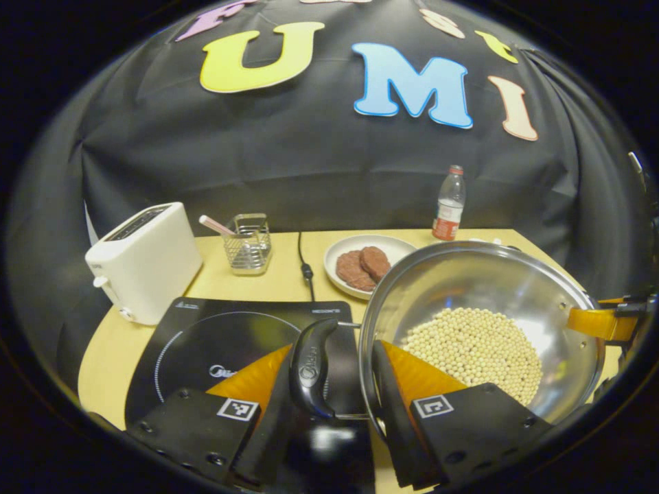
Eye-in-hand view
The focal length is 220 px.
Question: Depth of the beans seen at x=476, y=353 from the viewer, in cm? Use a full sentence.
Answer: In camera coordinates, the beans seen at x=476, y=353 has a depth of 16.2 centimeters.

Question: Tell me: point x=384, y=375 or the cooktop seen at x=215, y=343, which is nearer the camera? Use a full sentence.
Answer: When point x=384, y=375 and the cooktop seen at x=215, y=343 are compared by distance to the camera, the closer is point x=384, y=375.

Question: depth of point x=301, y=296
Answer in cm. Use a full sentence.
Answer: Point x=301, y=296 lies at roughly 38.9 centimeters from the camera.

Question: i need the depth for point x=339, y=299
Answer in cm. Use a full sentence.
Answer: In this image, the depth of point x=339, y=299 is roughly 38.0 centimeters.

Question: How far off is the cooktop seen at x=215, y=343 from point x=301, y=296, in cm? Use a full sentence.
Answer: The straight-line distance between point x=301, y=296 and the cooktop seen at x=215, y=343 is 19.4 centimeters.

